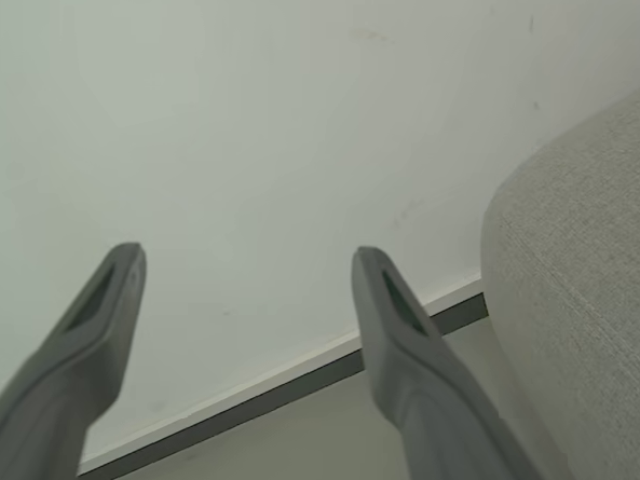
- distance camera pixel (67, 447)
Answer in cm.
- About 7.1 cm.
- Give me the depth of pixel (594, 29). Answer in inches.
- Looks like 24.2 in.
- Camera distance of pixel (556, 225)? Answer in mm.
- Roughly 357 mm.
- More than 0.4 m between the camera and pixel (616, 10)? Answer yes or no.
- yes
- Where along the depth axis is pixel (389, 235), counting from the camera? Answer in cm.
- It's about 71.9 cm away.
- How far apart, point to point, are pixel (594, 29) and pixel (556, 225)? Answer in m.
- Best guess: 0.376 m.
